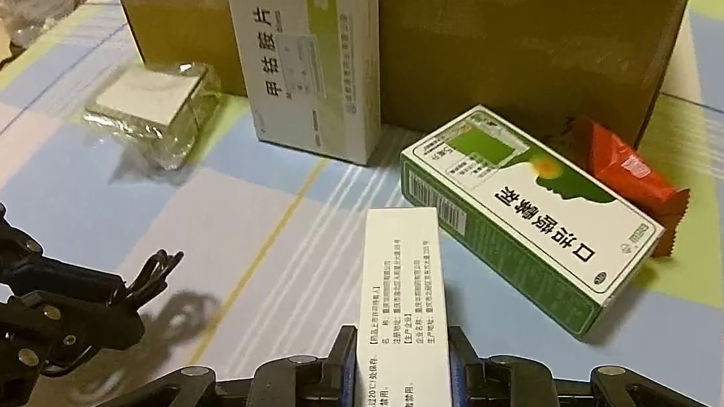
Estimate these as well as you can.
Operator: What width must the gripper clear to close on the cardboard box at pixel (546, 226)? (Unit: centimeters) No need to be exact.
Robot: Approx. 6 centimeters.
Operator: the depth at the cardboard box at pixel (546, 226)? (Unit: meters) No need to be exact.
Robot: Approx. 0.20 meters.
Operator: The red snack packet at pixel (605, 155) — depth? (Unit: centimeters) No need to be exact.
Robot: Approx. 21 centimeters.
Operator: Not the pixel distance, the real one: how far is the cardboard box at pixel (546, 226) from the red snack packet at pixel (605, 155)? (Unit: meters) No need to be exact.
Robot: Approx. 0.05 meters.
